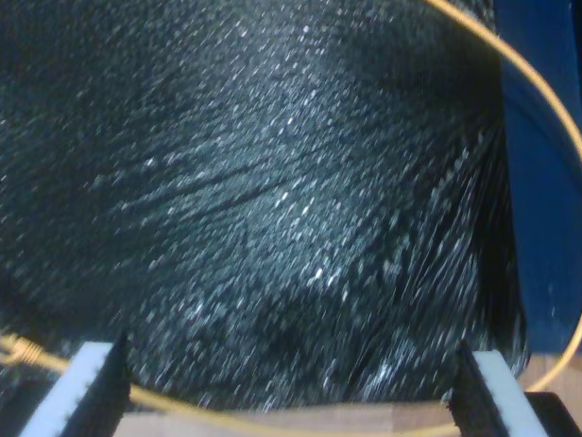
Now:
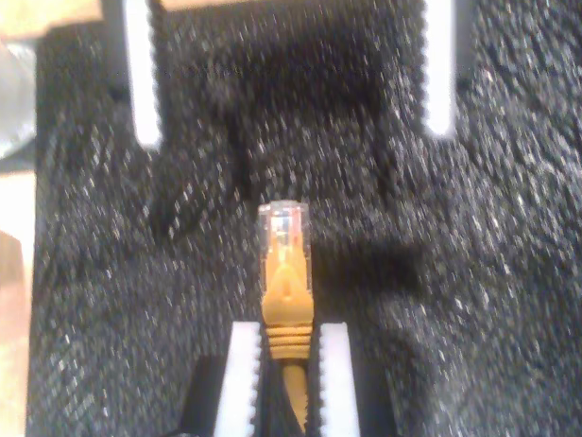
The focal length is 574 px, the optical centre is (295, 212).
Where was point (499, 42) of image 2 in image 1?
out of view
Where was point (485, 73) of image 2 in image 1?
out of view
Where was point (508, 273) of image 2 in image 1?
out of view
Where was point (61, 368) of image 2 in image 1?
out of view
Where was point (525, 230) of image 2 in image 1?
out of view
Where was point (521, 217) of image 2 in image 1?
out of view
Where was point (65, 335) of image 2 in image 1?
out of view
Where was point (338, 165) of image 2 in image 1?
out of view
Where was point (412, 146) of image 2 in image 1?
out of view
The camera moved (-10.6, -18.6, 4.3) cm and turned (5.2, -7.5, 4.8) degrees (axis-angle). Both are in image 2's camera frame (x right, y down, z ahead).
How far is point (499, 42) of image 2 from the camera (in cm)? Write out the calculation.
Same point in image 1: out of view, so can't triangulate
Depth ≈ 44.2 cm
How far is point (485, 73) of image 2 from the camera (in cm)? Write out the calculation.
Same point in image 1: out of view, so can't triangulate
Depth ≈ 43.8 cm
